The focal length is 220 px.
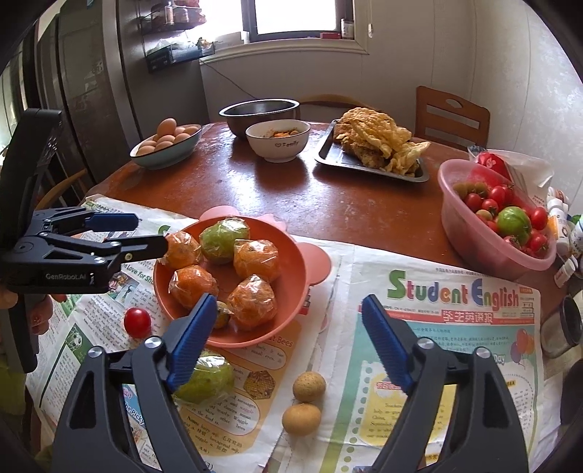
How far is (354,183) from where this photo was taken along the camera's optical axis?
327 millimetres

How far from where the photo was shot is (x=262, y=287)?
17.0 cm

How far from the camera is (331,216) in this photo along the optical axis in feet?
0.905

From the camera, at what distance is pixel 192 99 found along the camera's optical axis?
93.6 centimetres

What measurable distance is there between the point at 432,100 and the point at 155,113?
1.227 metres

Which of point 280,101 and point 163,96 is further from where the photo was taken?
point 163,96

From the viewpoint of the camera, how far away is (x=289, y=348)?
0.165 meters

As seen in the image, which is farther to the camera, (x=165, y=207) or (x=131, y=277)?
(x=165, y=207)

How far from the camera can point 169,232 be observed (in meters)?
0.260

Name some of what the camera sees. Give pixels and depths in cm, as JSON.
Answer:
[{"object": "newspaper", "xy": [452, 295], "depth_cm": 17.3}, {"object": "white bowl", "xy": [279, 144], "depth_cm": 33.2}]

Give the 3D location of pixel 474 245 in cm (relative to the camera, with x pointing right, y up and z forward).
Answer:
(20.2, -0.6, 18.2)

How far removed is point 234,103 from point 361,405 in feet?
4.443

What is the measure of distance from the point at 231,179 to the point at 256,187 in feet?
0.181

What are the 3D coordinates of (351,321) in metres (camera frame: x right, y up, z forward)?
(0.053, -0.069, 0.177)

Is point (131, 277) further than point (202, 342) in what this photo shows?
Yes

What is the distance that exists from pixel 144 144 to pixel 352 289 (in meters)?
0.533

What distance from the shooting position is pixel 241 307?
158 millimetres

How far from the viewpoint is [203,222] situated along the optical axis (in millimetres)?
236
